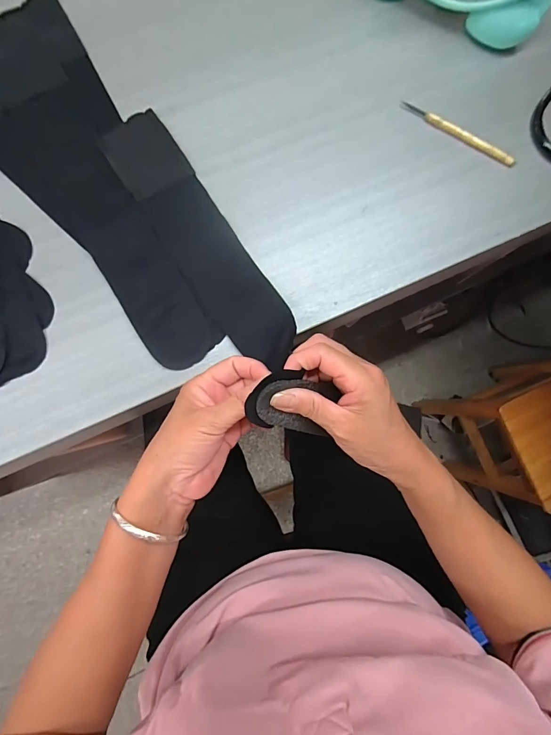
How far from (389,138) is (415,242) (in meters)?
0.12

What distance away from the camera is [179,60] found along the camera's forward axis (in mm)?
436

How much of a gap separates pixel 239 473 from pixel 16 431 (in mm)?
293

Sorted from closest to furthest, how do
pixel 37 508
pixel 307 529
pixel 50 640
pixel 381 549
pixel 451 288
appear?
1. pixel 50 640
2. pixel 381 549
3. pixel 307 529
4. pixel 451 288
5. pixel 37 508

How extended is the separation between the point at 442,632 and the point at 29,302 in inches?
19.54

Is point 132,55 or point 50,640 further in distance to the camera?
point 132,55

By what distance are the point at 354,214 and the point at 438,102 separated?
17.4 centimetres

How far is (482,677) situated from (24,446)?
0.42 m

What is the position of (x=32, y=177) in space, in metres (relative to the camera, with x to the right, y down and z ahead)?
(-0.260, -0.203, 0.402)

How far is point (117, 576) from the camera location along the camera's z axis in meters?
0.28

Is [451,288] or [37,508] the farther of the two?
[37,508]

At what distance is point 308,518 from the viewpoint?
0.52 metres

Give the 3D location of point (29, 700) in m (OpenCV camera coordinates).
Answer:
(-0.179, 0.243, 0.274)

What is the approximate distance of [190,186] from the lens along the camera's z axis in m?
0.41

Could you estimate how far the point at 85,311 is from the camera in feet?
1.29

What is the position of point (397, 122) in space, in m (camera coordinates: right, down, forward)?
(0.139, -0.279, 0.428)

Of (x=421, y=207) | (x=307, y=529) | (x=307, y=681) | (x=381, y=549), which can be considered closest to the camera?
(x=307, y=681)

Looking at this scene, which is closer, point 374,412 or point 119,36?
point 374,412

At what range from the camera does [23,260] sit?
0.39 m

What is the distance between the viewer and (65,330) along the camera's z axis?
0.39 m

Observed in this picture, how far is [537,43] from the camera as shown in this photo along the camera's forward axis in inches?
17.59

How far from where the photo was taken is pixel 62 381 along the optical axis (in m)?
0.39

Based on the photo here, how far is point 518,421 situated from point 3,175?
2.885 feet
